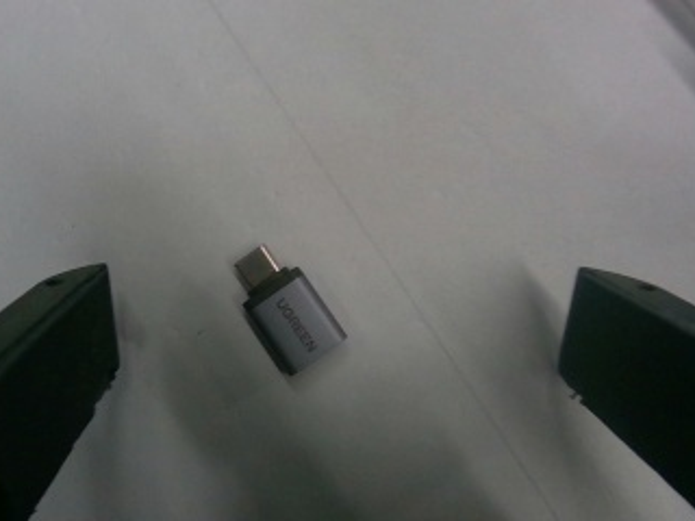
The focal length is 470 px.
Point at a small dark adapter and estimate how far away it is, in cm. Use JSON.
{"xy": [292, 318], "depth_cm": 9.8}
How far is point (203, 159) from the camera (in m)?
0.111
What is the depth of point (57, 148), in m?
0.113
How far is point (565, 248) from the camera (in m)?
0.104
